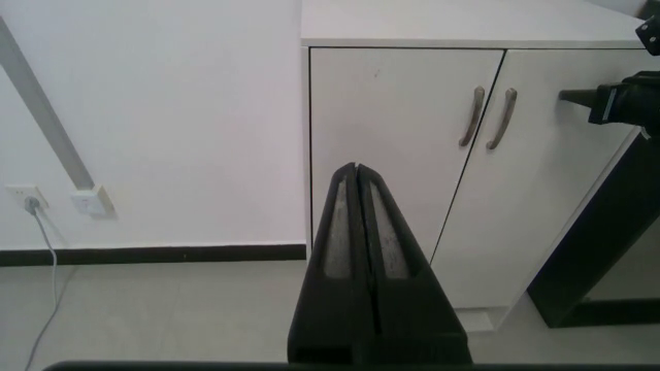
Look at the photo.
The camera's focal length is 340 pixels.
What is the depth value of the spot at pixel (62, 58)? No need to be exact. 67 centimetres or so.
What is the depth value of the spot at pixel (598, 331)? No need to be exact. 96 centimetres or so.
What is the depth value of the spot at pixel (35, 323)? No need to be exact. 93 centimetres or so.
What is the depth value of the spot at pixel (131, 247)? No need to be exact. 103 centimetres or so.
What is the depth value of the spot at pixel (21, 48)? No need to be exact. 65 centimetres or so.
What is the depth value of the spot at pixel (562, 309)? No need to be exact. 86 centimetres or so.
